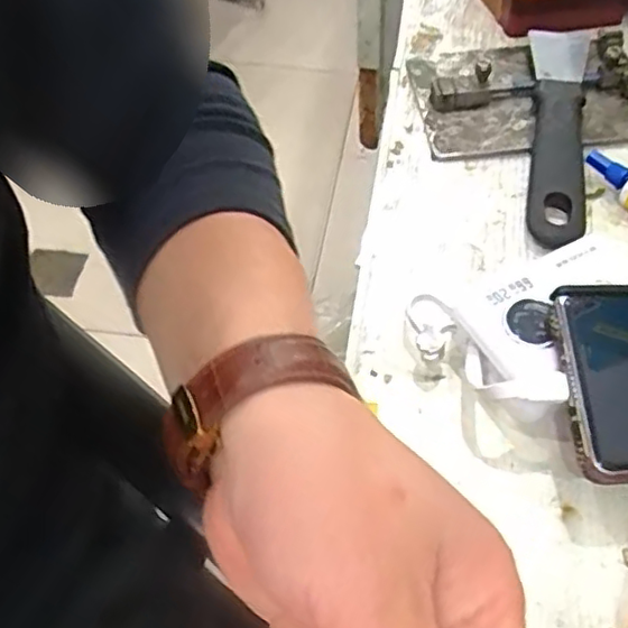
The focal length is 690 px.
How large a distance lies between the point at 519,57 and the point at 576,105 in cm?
5.9

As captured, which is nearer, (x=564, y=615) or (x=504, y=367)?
(x=564, y=615)

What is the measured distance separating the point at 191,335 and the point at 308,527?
9.3cm

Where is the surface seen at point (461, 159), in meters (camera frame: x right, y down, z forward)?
(0.079, -0.079, 0.372)

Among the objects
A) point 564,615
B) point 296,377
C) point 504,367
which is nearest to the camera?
point 296,377

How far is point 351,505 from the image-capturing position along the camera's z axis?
17.2cm

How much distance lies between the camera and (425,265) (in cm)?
32.4

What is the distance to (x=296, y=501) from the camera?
0.574 feet

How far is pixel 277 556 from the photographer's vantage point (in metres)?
0.171

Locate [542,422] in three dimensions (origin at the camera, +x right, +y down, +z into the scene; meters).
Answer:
(0.093, 0.044, 0.270)

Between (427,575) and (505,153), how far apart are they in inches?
10.40

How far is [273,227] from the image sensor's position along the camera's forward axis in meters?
0.284

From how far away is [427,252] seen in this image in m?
0.329

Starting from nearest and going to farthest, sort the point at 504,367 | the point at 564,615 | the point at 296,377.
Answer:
1. the point at 296,377
2. the point at 564,615
3. the point at 504,367

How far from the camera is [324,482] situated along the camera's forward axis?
17.7 cm

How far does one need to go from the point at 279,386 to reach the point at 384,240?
0.157 meters

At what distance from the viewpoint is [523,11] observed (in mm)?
423

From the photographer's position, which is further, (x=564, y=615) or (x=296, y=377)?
(x=564, y=615)

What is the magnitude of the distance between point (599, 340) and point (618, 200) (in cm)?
11.3

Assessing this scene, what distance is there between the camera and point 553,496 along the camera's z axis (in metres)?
0.251

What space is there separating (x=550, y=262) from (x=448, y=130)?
4.89 inches

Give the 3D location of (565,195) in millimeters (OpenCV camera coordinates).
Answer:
(123, -56, 335)
